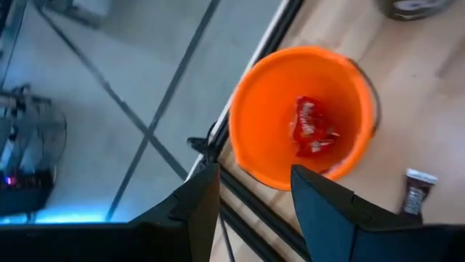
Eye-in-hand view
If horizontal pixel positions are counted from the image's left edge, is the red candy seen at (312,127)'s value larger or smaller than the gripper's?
larger
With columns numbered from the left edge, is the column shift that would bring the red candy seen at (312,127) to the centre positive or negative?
negative
